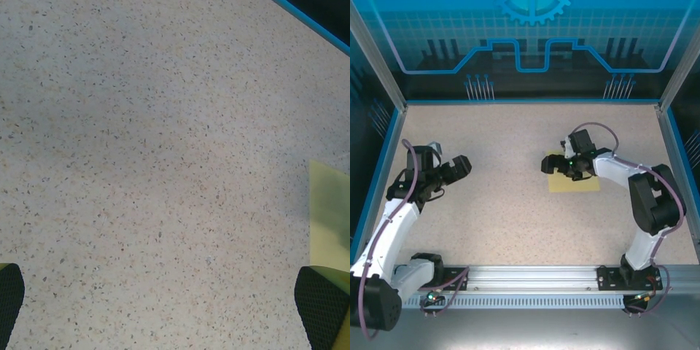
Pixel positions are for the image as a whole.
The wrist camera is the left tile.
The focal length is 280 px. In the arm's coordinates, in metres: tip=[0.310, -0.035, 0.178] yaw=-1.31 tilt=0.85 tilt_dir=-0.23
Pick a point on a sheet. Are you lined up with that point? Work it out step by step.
Sheet: at (344, 211)
Going straight down, the gripper lands at: (65, 259)
Gap right in the image ≈ 0.403 m
Gap up in the image ≈ 0.064 m
Image right, in the arm's axes = (cos(yaw), sin(yaw)) = (cos(-1.31), sin(-1.31)) = (0.258, -0.966)
Image up, in the arm's axes = (-sin(yaw), cos(yaw)) = (0.966, 0.258)
Move = gap right × image right + gap up × image up = 0.403 × (0.258, -0.966) + 0.064 × (0.966, 0.258) = (0.166, -0.373) m
New position = tip + move = (0.310, -0.035) + (0.166, -0.373) = (0.476, -0.408) m
Distance to move = √(0.166² + (-0.373)²) = 0.408 m
Lined up (within 0.02 m)? 0.408 ≥ 0.02, so no
